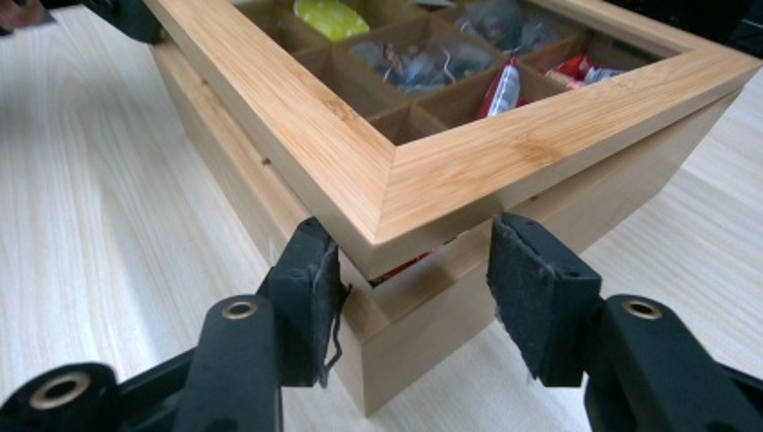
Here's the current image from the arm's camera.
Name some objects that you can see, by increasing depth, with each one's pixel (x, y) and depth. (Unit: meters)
- wooden box: [292, 123], 0.113 m
- red candy packet: [502, 94], 0.182 m
- red candy packet: [580, 71], 0.218 m
- clear plastic bag: [416, 71], 0.219 m
- clear plastic bag: [537, 33], 0.244 m

